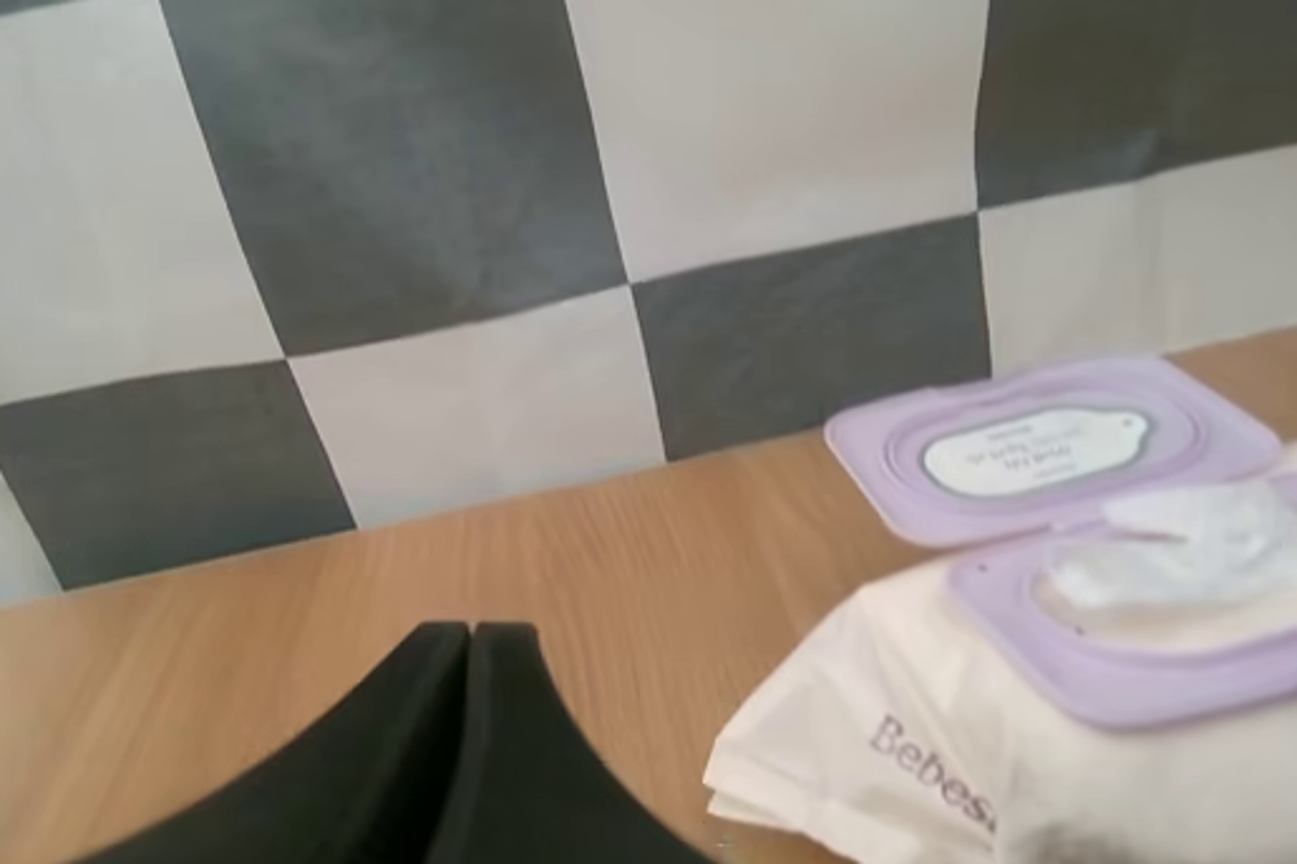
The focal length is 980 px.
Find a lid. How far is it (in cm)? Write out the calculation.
Position in the image: (1023, 452)
Endpoints: (859, 483), (1243, 412)
Size in the image = √((1243 - 859)² + (483 - 412)²) = 391 px
Physical size ≈ 10.9 cm
Distance = focal length × physical size / size in the image = 980 × 10.9 / 391 = 27.3 cm
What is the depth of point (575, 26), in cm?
37.4
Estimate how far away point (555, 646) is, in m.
0.352
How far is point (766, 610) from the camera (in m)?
0.345
